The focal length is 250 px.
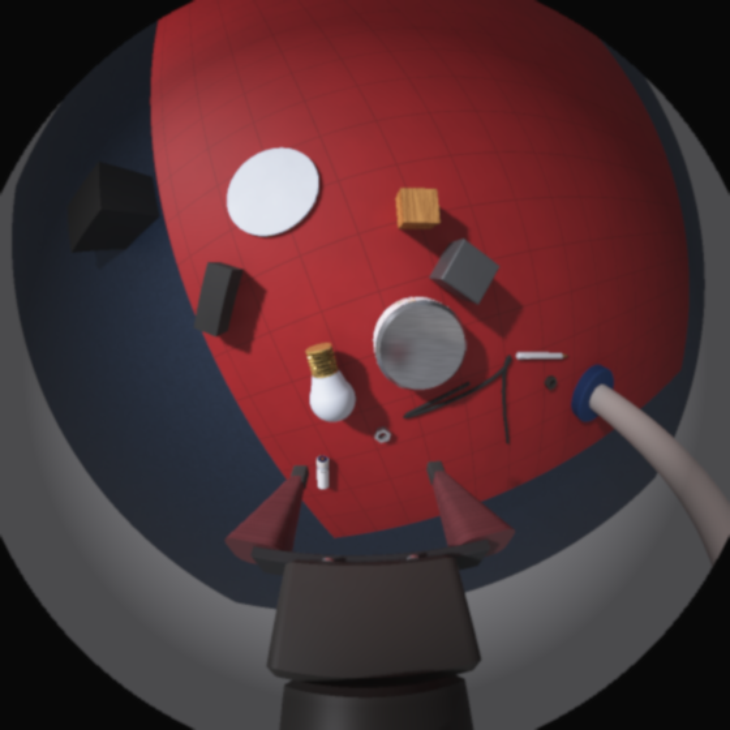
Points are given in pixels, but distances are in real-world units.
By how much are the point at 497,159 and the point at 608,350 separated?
309mm

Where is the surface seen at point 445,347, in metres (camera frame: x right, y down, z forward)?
(0.071, -0.015, 0.212)

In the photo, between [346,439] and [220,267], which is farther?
[346,439]

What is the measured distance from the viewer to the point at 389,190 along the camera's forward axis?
7.62 inches

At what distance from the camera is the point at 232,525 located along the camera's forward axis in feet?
5.626

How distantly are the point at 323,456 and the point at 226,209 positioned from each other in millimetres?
305

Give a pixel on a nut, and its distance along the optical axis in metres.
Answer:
(382, 437), 0.284 metres

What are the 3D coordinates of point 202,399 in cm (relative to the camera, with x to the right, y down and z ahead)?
(-94.9, 20.2, 124.2)

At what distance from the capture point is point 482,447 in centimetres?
29.9

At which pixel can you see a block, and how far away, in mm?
(464,271), 183 mm

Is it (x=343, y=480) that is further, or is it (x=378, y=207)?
(x=343, y=480)

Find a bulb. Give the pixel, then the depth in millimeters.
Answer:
(329, 385), 222 millimeters

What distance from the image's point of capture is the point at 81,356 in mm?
1122

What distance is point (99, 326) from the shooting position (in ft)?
3.444

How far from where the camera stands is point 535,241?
0.206m

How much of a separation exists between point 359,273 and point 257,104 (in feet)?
0.785

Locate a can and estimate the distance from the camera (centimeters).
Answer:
[420,343], 21.1 centimeters

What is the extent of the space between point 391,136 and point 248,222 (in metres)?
0.165

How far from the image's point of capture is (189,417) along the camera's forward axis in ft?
4.233

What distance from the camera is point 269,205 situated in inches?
7.56

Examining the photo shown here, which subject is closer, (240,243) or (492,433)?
(240,243)

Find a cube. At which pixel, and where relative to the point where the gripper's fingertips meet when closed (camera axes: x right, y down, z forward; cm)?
(417, 207), offset (4.1, -19.5, 2.4)

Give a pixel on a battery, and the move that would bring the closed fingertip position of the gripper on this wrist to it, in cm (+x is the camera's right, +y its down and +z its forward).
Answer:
(322,472), offset (-5.5, 6.7, 14.0)
